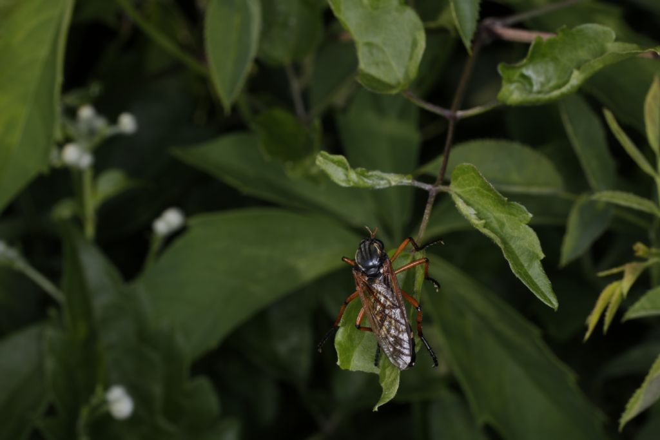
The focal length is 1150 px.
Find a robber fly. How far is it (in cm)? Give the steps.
Pixel: (385, 301)
Endpoints: (374, 230), (399, 368)
Apparent span = √((399 - 374)² + (368 - 230)²) = 140 px
Physical span ≈ 1.9 cm
Depth = focal length × physical span / apparent span = 1150 × 1.9 / 140 = 15.6 cm
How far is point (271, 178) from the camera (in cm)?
21.0
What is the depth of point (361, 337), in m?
0.142
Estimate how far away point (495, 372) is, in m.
0.195
